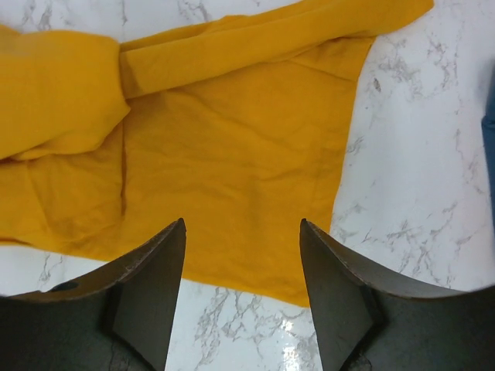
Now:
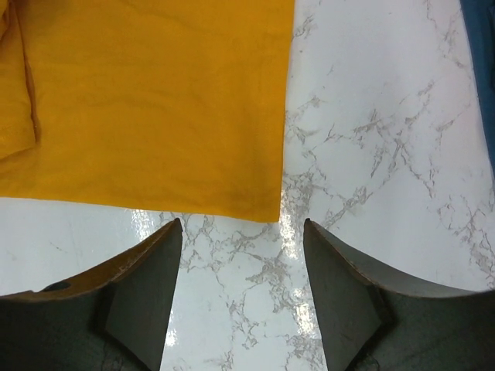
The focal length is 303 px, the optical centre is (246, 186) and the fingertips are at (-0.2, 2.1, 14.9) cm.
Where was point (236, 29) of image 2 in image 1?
[299, 141]
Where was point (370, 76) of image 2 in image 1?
[405, 192]
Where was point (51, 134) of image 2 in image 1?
[135, 210]
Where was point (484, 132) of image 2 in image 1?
out of view
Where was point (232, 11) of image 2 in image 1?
[298, 127]
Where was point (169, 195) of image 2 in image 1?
[227, 273]
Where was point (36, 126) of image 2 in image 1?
[123, 202]
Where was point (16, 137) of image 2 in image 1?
[108, 213]
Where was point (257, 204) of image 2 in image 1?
[300, 290]
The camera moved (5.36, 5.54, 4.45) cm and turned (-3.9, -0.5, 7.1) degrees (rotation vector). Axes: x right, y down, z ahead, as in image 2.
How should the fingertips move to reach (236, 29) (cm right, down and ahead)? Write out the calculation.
In image 1: (299, 141)
Lens distortion: small
With the camera's turn undone = (299, 141) rotated by (3.9, 0.5, -7.1) degrees = (295, 113)
Parallax in y = 113 - 29 = 84 px
Pixels from centre = 113 - 186 = -73 px
Depth = (focal length * move down - pixels from centre * move ahead) / parallax = (303 * 5.54 - (-73) * 4.45) / 84 = (1678.62 - (-324.85)) / 84 = 2003.47 / 84 = 23.9 cm
Right of the camera = (x - centre x) * depth / focal length = (236 - 246) * 23.9 / 303 = -0.8 cm
Down from the camera = (y - centre y) * depth / focal length = (29 - 186) * 23.9 / 303 = -12.4 cm
From the fingertips = (right, down, depth) - fingertips = (-0.8, -12.4, 23.9) - (-0.2, 2.1, 14.9) = (-0.6, -14.5, 9.0) cm
Would closing now pinch that exact spot? no
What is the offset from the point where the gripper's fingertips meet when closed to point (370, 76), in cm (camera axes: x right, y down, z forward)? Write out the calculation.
In image 1: (405, 192)
Lens distortion: small
With the camera's turn undone = (405, 192) rotated by (3.9, 0.5, -7.1) degrees = (407, 151)
Parallax in y = 151 - 76 = 75 px
Pixels from centre = 151 - 186 = -35 px
Depth = (focal length * move down - pixels from centre * move ahead) / parallax = (303 * 5.54 - (-35) * 4.45) / 75 = (1678.62 - (-155.75)) / 75 = 1834.37 / 75 = 24.5 cm
Right of the camera ≈ 10.2 cm
Down from the camera ≈ -9.0 cm
From the fingertips = (right, down, depth) - fingertips = (10.2, -9.0, 24.5) - (-0.2, 2.1, 14.9) = (10.4, -11.1, 9.6) cm
Would closing now pinch that exact spot? no
